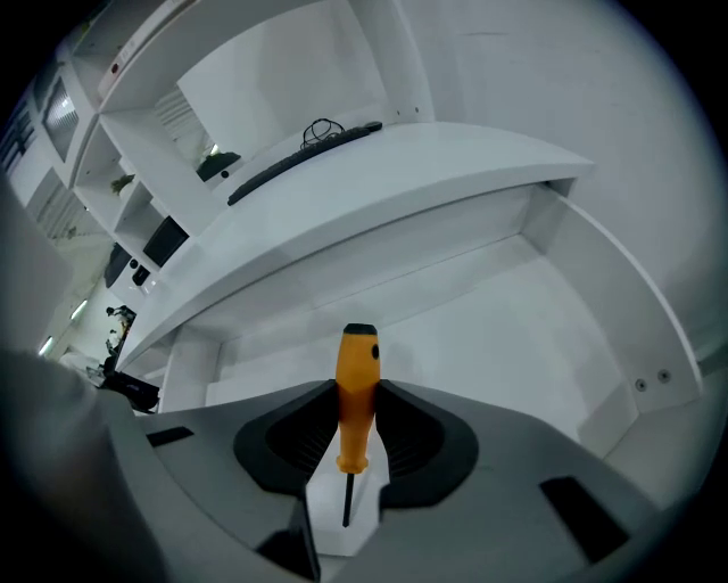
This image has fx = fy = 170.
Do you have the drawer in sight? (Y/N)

Y

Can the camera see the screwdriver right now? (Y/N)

Y

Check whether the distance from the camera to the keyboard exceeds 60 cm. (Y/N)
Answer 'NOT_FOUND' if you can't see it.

N

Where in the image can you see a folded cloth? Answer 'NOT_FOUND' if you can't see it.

NOT_FOUND

